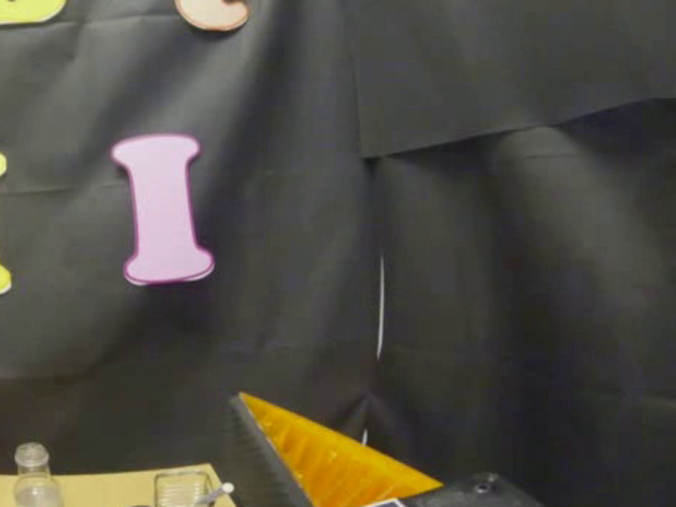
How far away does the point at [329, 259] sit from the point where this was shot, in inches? 38.9 in
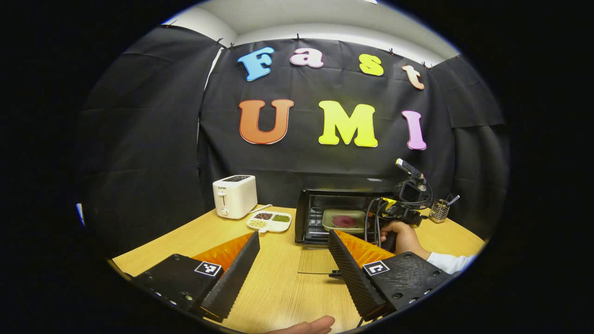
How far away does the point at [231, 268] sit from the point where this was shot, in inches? 2.8 in
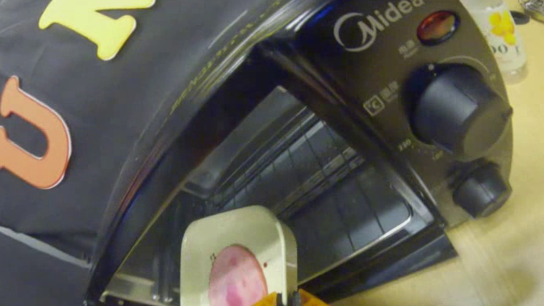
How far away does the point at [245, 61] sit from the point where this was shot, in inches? 2.9 in
